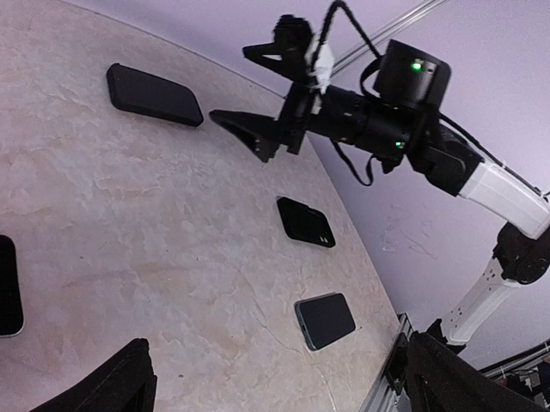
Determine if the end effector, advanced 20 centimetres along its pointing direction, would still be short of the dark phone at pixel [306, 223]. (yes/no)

Yes

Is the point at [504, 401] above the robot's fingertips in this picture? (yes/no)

No

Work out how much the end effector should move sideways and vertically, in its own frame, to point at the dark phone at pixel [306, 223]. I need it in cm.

right by 5.5, down by 17.7

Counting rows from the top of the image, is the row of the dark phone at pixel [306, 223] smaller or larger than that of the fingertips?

Smaller

